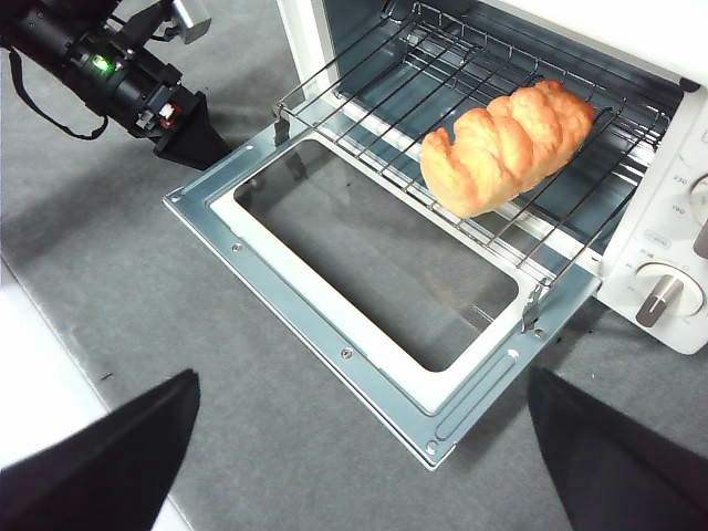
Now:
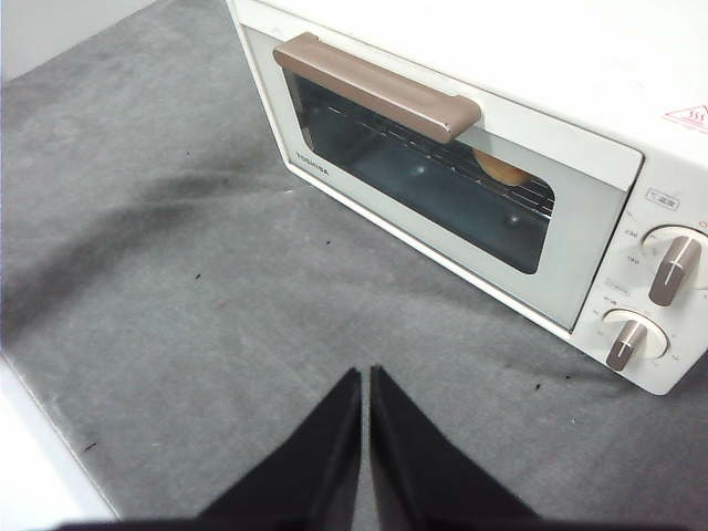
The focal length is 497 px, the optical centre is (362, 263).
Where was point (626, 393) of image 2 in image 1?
[651, 350]
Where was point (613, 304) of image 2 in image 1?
[649, 258]
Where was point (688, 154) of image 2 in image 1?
out of view
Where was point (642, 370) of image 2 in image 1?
[671, 327]
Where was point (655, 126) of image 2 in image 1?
out of view
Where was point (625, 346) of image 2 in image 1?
[659, 301]
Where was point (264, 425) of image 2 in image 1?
[279, 364]
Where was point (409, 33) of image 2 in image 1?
out of view
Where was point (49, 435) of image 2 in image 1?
[66, 363]
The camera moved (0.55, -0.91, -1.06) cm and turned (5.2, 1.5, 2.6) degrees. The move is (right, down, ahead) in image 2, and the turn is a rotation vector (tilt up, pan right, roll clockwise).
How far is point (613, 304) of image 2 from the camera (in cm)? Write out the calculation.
Same point in image 1: (649, 258)
Lens distortion: small
With the camera's turn undone = (649, 258) rotated by (-5.2, -1.5, -2.6) degrees = (633, 290)
Shift in x = 633 - 613 = 20 px
Pixels from centre = 633 - 362 = 271 px
Depth = (focal length × move right - pixels from centre × move ahead) / shift = (497 × 0.55 - 271 × (-1.06)) / 20 = (273.35 - (-287.26)) / 20 = 560.61 / 20 = 28.0 cm
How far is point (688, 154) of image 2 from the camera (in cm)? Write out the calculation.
Same point in image 1: out of view, so can't triangulate
Depth by eye ≈ 20.0 cm
